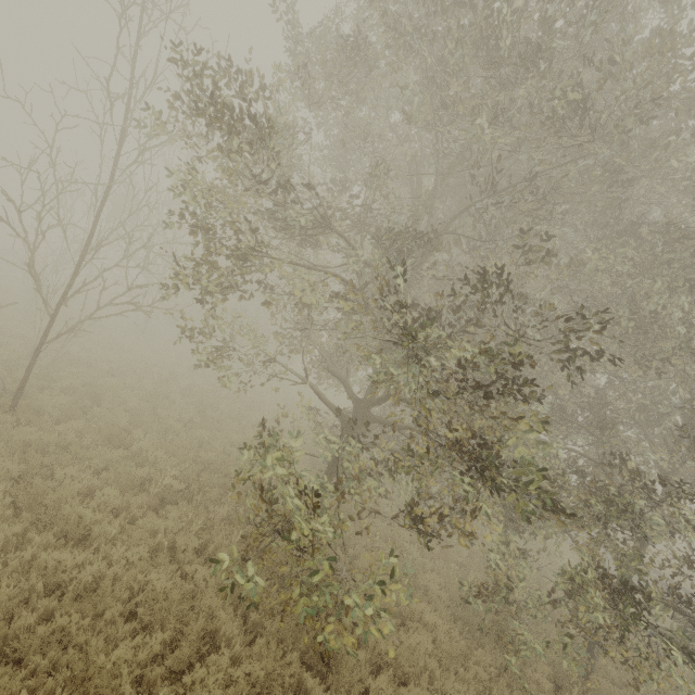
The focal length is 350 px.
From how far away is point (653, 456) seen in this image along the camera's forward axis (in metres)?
6.26

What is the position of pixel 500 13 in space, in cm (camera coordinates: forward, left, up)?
(564, -248, 542)

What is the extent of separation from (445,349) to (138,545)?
717 cm

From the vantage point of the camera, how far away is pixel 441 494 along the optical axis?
559 cm

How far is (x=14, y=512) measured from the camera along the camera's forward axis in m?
6.66

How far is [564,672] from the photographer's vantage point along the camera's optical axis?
7.99 meters

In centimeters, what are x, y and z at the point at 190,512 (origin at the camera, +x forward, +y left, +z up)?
(790, 357, -374)

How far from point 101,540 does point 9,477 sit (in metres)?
2.55

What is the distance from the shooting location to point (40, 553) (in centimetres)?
580

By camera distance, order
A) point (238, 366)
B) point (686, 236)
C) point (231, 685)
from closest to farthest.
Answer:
1. point (231, 685)
2. point (686, 236)
3. point (238, 366)

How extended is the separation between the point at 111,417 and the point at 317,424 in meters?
6.53

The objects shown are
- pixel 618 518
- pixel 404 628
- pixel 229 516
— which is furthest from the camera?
pixel 229 516

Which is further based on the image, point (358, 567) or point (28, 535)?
point (358, 567)

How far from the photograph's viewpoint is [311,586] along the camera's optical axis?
15.9ft

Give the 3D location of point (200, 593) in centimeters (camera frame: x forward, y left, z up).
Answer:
(640, 271, -453)

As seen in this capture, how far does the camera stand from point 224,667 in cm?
515

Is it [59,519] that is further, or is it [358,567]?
[358,567]

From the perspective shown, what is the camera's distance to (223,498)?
897 cm

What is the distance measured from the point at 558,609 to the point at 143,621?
451 inches

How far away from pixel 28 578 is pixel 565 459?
11.2 m

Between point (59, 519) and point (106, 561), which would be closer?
point (106, 561)

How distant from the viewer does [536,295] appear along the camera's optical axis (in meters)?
7.81

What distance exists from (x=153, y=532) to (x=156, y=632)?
2.51m
